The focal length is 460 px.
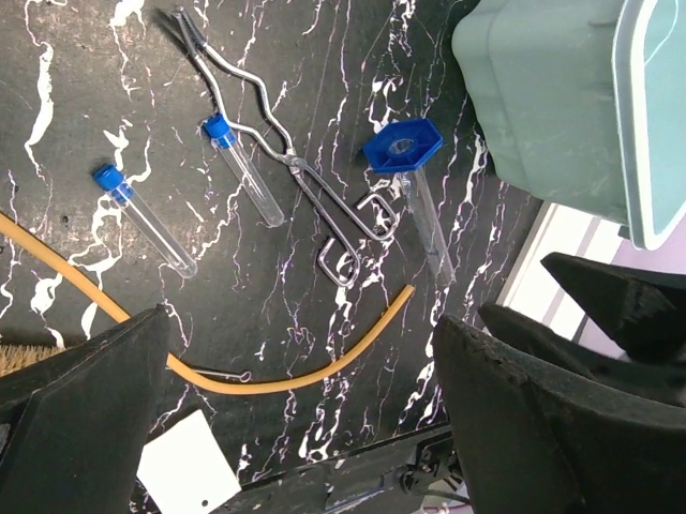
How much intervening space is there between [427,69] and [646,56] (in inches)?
10.75

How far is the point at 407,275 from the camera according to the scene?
0.435 meters

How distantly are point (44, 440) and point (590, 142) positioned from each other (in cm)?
35.3

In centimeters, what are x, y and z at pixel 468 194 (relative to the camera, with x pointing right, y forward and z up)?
(11.9, 45.2, 5.9)

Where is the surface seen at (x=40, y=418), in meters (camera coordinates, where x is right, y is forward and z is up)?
(-0.051, 0.073, -0.027)

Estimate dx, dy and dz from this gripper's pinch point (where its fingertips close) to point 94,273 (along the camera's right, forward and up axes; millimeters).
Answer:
(-129, 107, 10)

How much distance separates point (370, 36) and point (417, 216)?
0.496 ft

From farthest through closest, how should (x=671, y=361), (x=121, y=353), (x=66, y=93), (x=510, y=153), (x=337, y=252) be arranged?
1. (x=510, y=153)
2. (x=337, y=252)
3. (x=671, y=361)
4. (x=66, y=93)
5. (x=121, y=353)

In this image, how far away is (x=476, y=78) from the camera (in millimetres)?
372

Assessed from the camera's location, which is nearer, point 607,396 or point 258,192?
point 607,396

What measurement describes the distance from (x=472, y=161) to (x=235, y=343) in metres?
0.269

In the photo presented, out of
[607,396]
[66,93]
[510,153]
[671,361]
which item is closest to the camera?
[607,396]

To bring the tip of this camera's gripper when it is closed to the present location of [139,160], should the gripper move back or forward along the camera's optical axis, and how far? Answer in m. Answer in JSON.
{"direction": "forward", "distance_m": 0.103}

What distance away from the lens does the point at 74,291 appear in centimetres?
25.1

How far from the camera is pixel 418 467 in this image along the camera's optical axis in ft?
1.853

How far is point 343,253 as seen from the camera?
1.228 ft

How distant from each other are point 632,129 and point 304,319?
0.832 feet

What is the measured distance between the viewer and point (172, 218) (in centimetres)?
27.5

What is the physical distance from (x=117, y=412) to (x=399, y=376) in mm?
403

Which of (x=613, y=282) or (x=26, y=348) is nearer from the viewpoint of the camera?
(x=26, y=348)

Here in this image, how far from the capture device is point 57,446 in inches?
3.10

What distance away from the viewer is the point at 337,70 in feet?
1.031

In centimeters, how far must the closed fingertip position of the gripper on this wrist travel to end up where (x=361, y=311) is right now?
26.6

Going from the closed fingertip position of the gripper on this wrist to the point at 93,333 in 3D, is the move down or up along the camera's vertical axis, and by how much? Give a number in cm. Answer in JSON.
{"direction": "down", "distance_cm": 2.7}

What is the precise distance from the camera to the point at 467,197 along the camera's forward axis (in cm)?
45.2

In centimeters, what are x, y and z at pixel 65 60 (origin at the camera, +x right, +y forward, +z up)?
(-13.5, 21.4, 9.6)

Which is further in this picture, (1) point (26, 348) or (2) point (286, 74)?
(2) point (286, 74)
